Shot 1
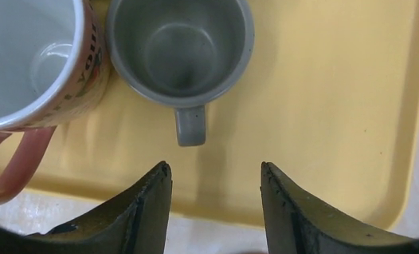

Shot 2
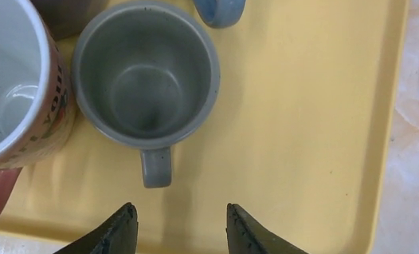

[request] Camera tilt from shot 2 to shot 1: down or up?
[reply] down
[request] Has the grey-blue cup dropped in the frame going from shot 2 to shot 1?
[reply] no
